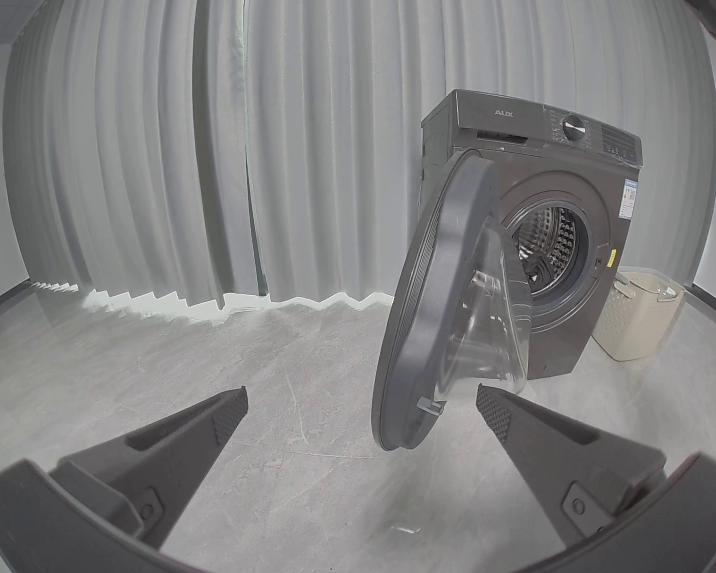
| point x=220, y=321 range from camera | 1122mm. |
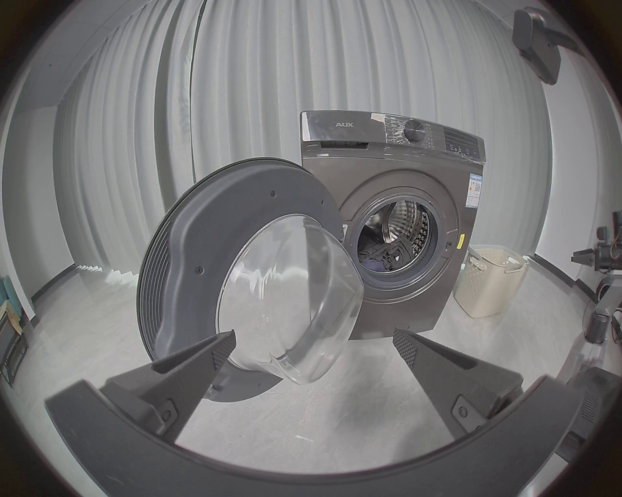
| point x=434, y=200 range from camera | 424mm. |
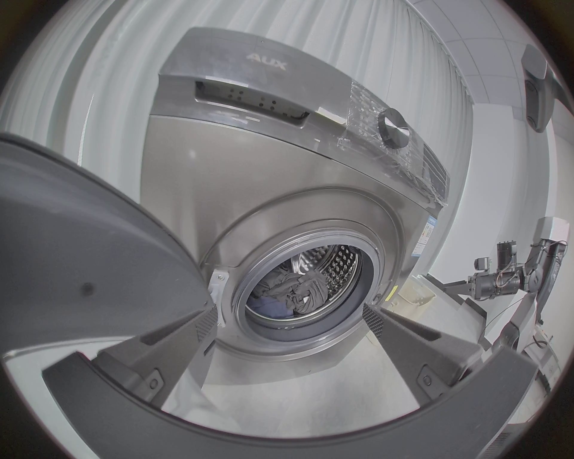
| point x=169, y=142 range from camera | 121mm. |
